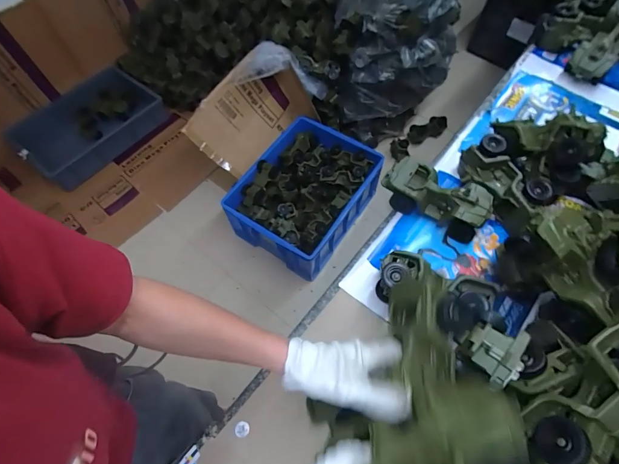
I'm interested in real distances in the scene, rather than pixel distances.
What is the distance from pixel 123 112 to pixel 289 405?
1.64 m

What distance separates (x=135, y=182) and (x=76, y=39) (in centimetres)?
68.7

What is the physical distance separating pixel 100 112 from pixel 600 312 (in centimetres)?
194.4

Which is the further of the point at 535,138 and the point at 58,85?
the point at 58,85

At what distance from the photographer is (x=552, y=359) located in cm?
41.5

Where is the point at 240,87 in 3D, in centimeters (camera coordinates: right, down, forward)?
(-25.5, -53.2, 127.3)

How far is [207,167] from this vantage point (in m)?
1.59

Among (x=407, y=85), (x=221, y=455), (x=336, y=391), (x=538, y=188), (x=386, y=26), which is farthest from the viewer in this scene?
(x=407, y=85)

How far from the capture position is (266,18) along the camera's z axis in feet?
4.85

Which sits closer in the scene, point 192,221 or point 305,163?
point 305,163

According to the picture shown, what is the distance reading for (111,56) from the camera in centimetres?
167.4

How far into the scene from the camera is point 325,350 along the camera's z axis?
0.40 meters

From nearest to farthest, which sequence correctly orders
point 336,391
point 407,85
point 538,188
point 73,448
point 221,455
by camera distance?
point 73,448 < point 336,391 < point 221,455 < point 538,188 < point 407,85

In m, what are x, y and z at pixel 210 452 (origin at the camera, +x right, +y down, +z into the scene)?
(-0.138, 0.308, 0.478)

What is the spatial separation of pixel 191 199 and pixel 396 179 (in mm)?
1110

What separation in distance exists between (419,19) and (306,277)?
3.271 feet

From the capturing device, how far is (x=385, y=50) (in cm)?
123.6

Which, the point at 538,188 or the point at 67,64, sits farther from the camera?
the point at 67,64

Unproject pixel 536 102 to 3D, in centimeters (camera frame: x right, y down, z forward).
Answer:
(50.4, -28.8, 76.2)

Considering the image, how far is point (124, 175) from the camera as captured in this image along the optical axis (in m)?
1.57

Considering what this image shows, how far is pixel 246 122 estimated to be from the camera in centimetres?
133.3

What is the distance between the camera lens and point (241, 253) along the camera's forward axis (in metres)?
1.41

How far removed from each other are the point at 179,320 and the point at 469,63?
202.1 cm
